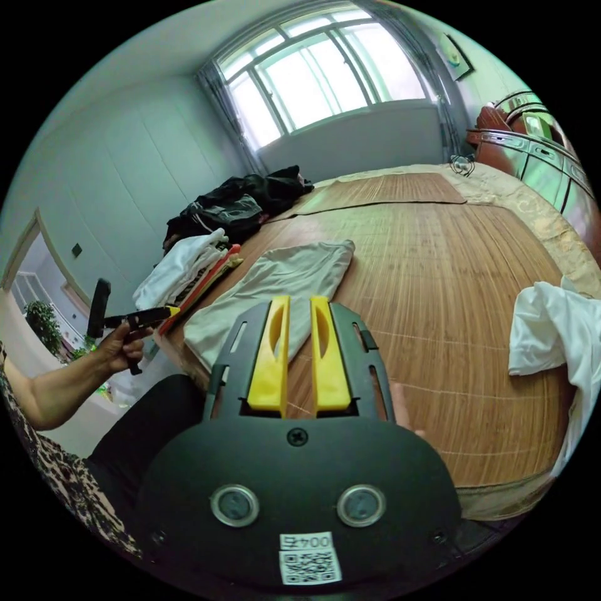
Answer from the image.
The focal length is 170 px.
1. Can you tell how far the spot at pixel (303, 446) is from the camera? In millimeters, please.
42 mm.
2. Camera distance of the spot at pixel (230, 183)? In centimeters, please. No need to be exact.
97 cm.
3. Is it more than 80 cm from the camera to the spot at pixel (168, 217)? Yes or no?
Yes.
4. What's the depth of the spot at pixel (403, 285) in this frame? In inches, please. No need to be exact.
12 in.
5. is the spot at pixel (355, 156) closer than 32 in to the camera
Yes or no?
No.
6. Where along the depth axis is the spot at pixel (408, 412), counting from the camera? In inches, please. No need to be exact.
6 in.
